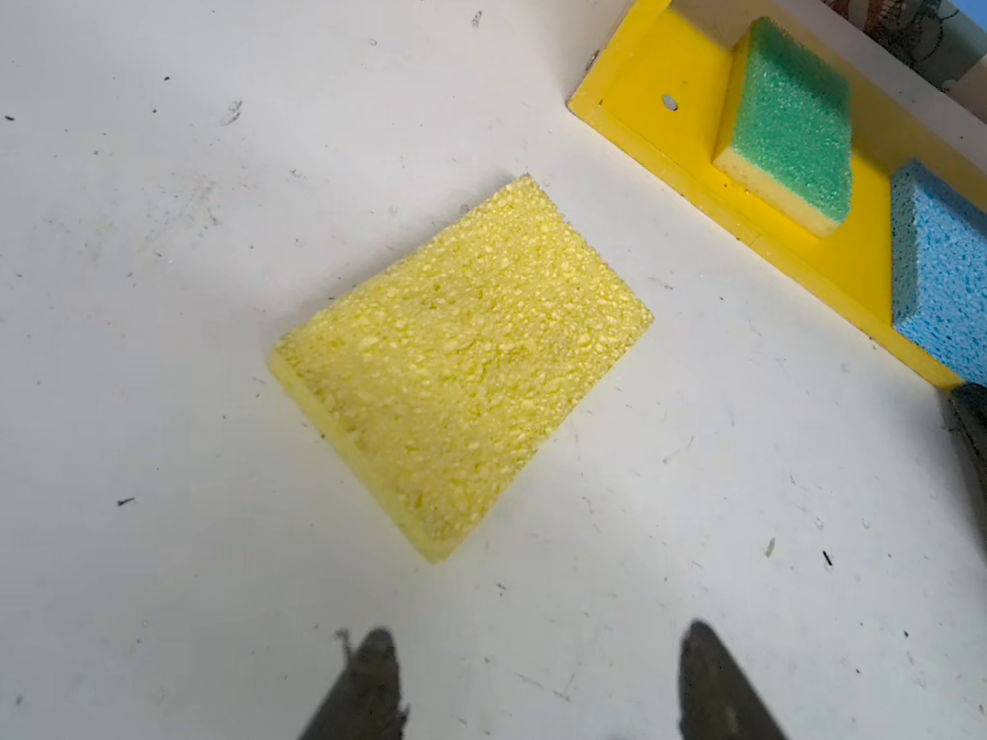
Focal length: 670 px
Suppose a straight sweep across the picture passes the green sponge at pixel (782, 153) and then the yellow sponge at pixel (457, 356). Does it end on the right or left side?
Answer:
Left
From the camera's spot, on which side of the yellow sponge at pixel (457, 356) should I tell someone to look for the green sponge at pixel (782, 153), right or left?
Answer:
Right
Towing the yellow sponge at pixel (457, 356) and the green sponge at pixel (782, 153) away from the lens together, is the yellow sponge at pixel (457, 356) the trailing one?
Answer:
Yes
In a coordinate system for this image where y increases upward, would the blue sponge at pixel (954, 281) get a lower y value than the green sponge at pixel (782, 153)?
Answer:
Yes
Which is safer from a crop that removes the bottom part of the photo, the blue sponge at pixel (954, 281) or the green sponge at pixel (782, 153)?
Answer:
The green sponge
